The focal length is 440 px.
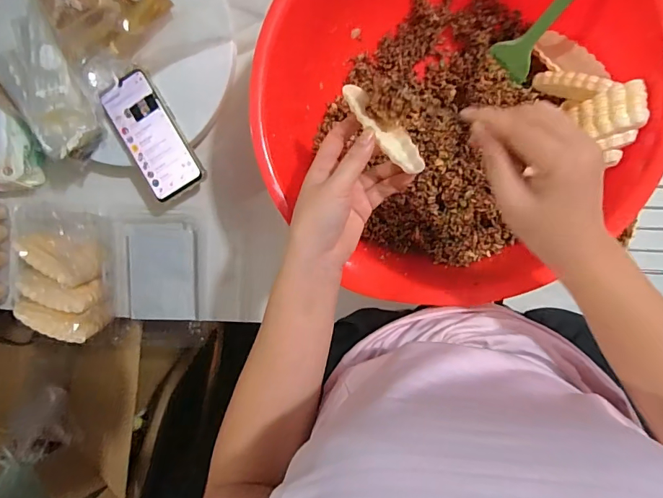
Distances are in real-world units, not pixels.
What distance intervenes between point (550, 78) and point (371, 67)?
0.210 meters

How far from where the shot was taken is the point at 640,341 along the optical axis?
1.006 ft

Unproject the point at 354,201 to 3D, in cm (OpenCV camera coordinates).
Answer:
(2.2, -4.5, 40.1)

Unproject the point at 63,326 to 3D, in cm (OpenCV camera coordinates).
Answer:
(-36.7, 10.5, 60.9)

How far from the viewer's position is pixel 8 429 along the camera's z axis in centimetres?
91.3

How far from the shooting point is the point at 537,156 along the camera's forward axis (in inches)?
11.29

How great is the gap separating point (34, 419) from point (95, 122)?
0.635 m

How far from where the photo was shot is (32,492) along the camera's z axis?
85.9 centimetres

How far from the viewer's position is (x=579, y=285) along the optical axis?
0.320 m

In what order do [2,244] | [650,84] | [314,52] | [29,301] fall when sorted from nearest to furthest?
[650,84], [314,52], [29,301], [2,244]

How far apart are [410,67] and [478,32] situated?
87 millimetres

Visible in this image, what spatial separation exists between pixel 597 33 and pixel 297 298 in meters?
0.418

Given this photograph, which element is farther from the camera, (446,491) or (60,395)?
(60,395)

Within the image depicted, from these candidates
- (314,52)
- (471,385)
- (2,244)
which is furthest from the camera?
(2,244)

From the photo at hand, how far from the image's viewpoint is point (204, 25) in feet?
1.809

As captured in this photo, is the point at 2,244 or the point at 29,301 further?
the point at 2,244

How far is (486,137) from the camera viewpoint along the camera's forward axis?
12.03 inches

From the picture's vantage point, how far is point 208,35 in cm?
55.1

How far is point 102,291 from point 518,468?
59.1 cm

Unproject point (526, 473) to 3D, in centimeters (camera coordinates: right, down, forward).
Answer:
(9.3, 10.6, 21.2)

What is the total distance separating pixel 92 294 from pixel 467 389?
537 mm

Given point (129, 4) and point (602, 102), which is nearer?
point (602, 102)

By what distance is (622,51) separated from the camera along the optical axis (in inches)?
16.84
